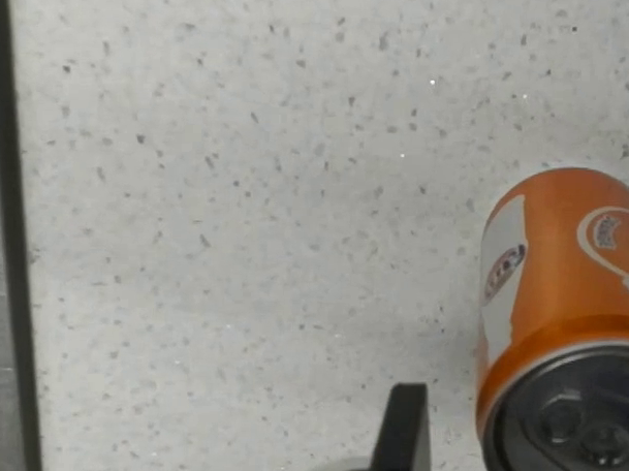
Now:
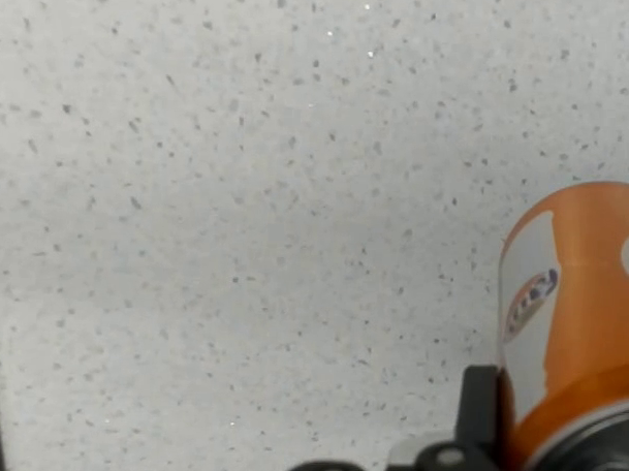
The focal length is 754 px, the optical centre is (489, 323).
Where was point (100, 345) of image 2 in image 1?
[154, 380]
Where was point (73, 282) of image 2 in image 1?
[132, 315]
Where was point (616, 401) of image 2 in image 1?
moved
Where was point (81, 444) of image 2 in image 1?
out of view
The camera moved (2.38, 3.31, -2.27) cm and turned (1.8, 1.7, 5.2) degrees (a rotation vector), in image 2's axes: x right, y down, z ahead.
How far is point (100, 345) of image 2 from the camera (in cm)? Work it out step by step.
In image 1: (154, 380)
Lens distortion: small
Without the rotation = (154, 380) rotated by (-1.8, -1.7, -5.2) degrees = (133, 437)
Parallax in y = 437 - 345 = 92 px
Pixels from centre = 437 - 323 = 114 px
Depth = (focal length * move down - pixels from centre * move ahead) / parallax = (754 * 3.31 - 114 * (-2.27)) / 92 = (2495.74 - (-258.78)) / 92 = 2754.52 / 92 = 29.9 cm
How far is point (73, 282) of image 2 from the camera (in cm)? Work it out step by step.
In image 1: (132, 315)
Lens distortion: small
Without the rotation = (132, 315) rotated by (-1.8, -1.7, -5.2) degrees = (106, 373)
Parallax in y = 373 - 282 = 91 px
Pixels from centre = 373 - 323 = 50 px
Depth = (focal length * move down - pixels from centre * move ahead) / parallax = (754 * 3.31 - 50 * (-2.27)) / 91 = (2495.74 - (-113.5)) / 91 = 2609.24 / 91 = 28.7 cm
